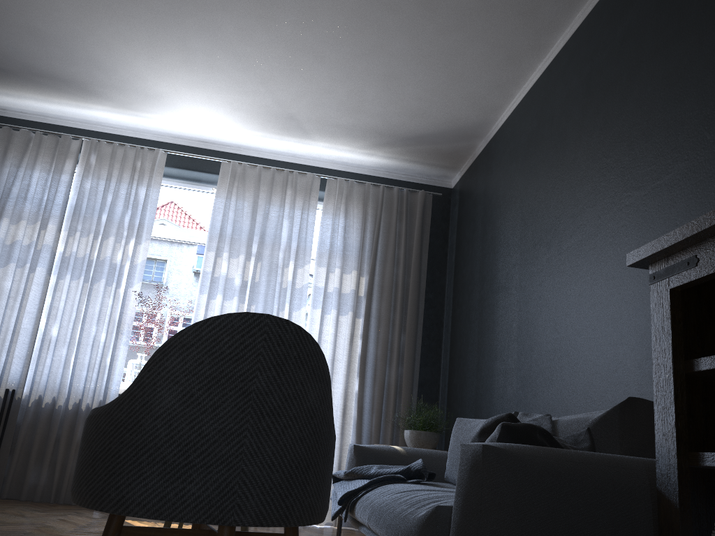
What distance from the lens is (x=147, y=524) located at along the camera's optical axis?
12.3 ft

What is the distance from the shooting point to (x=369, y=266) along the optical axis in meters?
5.15

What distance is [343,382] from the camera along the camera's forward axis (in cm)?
488

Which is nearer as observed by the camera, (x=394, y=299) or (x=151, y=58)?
(x=151, y=58)

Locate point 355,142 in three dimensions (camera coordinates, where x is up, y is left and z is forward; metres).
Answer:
(1.12, 0.01, 5.11)

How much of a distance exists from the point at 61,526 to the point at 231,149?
128 inches

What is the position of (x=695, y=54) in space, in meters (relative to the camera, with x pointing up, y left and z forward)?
(0.86, -1.31, 2.39)

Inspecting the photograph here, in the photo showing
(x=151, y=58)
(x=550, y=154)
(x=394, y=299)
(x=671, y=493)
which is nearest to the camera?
(x=671, y=493)

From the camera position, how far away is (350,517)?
315cm

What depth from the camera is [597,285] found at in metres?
2.88

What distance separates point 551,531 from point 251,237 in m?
3.80

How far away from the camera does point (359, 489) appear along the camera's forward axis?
9.71 ft

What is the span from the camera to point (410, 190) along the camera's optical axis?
5.38 metres

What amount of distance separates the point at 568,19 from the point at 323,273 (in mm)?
2576

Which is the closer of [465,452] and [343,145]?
[465,452]

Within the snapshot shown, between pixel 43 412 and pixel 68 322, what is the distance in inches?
26.3

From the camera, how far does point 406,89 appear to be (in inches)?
170

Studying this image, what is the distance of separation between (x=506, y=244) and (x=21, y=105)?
4.04 metres

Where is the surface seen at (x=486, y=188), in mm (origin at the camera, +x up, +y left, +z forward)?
(676, -976, 4692)

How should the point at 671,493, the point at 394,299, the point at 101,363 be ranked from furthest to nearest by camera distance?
1. the point at 394,299
2. the point at 101,363
3. the point at 671,493

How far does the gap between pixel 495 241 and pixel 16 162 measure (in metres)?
3.76

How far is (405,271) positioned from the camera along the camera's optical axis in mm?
5144

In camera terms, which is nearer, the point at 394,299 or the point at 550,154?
the point at 550,154
